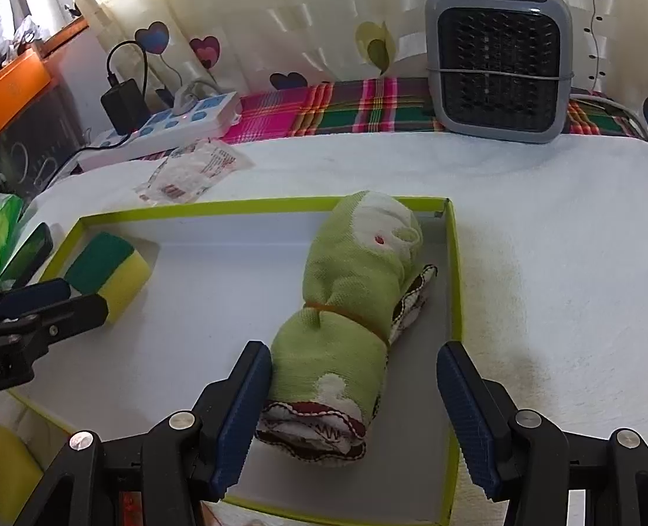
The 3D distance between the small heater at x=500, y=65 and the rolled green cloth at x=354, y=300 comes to 217mm.
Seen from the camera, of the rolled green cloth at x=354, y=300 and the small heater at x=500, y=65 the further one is the small heater.
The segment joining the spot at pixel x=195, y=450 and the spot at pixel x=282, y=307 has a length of 119mm.
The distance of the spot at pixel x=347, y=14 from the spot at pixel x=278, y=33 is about 83mm.
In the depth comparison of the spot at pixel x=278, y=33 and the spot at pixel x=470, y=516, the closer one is the spot at pixel x=470, y=516.
